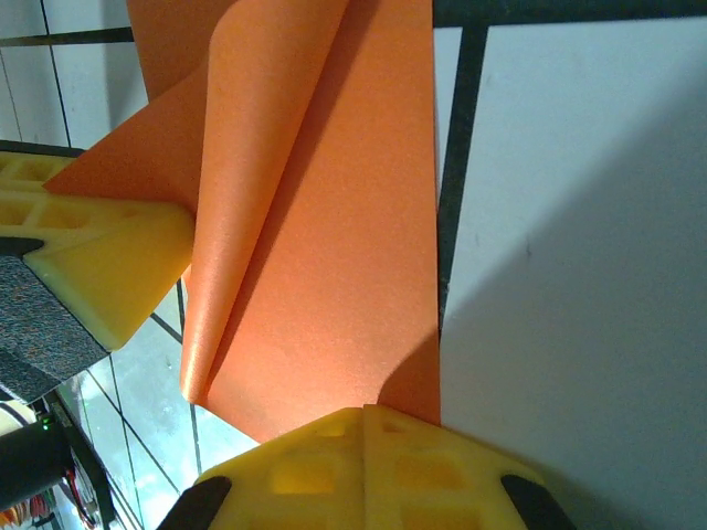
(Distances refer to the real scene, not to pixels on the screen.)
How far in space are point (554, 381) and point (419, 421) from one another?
27 millimetres

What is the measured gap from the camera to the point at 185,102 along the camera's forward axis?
3.81 inches

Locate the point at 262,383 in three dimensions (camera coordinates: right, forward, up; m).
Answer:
(-0.025, 0.120, -0.032)

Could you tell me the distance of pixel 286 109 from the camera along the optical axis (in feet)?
0.24

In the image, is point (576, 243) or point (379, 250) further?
point (379, 250)

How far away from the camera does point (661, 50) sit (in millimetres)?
45

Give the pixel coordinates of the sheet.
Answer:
(333, 221)

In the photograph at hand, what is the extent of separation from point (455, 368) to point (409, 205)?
0.03m

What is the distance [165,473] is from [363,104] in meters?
0.22

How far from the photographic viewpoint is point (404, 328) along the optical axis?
8.0cm

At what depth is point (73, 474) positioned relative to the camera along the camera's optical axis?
1.319ft

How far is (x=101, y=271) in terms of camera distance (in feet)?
0.34

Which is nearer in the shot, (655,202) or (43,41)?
(655,202)

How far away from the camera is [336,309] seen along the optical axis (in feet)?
0.30

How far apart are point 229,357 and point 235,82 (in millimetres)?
83

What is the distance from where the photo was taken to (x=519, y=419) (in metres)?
0.07

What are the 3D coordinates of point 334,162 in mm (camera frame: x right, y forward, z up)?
(-3, 80, 20)

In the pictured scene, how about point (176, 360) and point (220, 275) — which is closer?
point (220, 275)
